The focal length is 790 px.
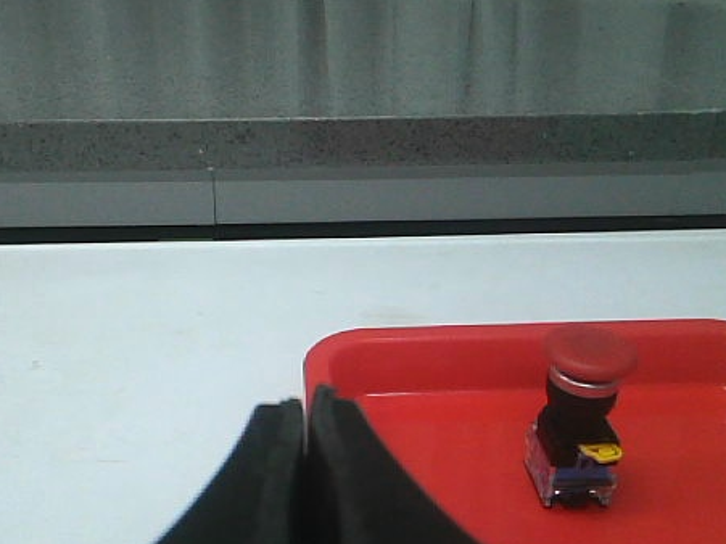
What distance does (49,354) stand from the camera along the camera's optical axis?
1.509ft

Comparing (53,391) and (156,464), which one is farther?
(53,391)

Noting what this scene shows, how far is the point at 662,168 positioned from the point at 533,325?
9.62 inches

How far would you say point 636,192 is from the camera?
2.085 ft

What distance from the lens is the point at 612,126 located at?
602 mm

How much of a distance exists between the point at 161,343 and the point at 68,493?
0.131 metres

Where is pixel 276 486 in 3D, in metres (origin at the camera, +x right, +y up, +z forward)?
(-0.009, -0.023, 0.085)

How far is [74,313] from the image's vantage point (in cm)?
50.4

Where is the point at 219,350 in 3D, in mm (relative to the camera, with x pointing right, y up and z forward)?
(-86, -47, 473)

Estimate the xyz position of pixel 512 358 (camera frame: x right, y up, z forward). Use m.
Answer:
(0.081, -0.047, 0.442)

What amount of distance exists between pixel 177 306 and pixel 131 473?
0.161 meters

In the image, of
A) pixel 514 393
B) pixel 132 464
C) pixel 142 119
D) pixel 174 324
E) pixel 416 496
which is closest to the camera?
pixel 416 496

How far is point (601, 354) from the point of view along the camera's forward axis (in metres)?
0.341

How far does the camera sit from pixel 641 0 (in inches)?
43.78

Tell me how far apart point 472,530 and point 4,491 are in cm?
21.4

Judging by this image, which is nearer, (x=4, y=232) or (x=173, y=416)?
(x=173, y=416)

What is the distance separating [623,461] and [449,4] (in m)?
0.803

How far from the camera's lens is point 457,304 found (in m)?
0.536

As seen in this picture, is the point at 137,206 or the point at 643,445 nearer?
the point at 643,445

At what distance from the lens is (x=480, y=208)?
630 millimetres

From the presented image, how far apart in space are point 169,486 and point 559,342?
190mm

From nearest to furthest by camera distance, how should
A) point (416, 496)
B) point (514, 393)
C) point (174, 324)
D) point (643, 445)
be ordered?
point (416, 496) < point (643, 445) < point (514, 393) < point (174, 324)

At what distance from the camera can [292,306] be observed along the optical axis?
1.719ft
